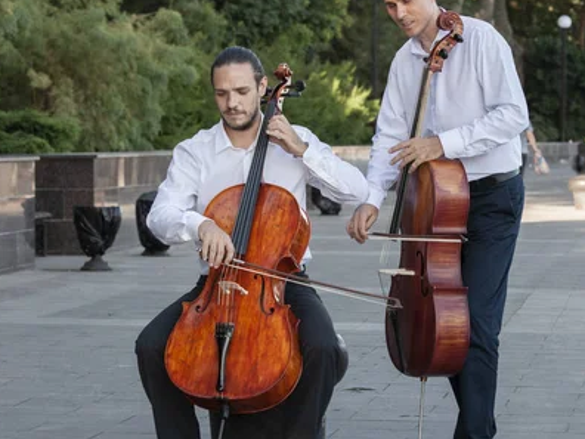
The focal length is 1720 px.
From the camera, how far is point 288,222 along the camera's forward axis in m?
5.52

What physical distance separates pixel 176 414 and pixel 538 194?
27.1m

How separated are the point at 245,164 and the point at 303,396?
0.84 m

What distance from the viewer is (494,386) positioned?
603 centimetres

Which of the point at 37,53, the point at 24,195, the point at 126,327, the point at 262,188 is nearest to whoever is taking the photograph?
the point at 262,188

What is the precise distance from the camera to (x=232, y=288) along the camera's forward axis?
17.7 feet

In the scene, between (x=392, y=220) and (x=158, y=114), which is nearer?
(x=392, y=220)

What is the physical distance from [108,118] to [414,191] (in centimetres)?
1744

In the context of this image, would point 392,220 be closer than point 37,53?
Yes

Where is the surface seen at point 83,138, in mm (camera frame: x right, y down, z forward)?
(-2758, -1072, 22688)

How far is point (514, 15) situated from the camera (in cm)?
6416

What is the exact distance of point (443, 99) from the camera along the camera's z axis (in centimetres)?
608

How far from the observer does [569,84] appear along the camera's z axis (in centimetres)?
6160

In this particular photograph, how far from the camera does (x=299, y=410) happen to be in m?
5.70

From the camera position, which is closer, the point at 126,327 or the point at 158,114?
the point at 126,327

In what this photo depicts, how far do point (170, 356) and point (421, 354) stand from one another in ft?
2.70

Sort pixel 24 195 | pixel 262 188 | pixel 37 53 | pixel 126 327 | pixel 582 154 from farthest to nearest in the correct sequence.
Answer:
pixel 582 154, pixel 37 53, pixel 24 195, pixel 126 327, pixel 262 188

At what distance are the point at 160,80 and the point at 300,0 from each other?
13006 millimetres

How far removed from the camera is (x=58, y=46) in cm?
2253

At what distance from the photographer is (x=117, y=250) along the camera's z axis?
18.6 m

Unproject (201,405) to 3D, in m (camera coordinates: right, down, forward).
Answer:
(-0.29, 0.59, 5.49)

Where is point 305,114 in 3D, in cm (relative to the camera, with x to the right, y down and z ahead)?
(24, -203, 3329)

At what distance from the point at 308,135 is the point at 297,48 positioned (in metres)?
31.8
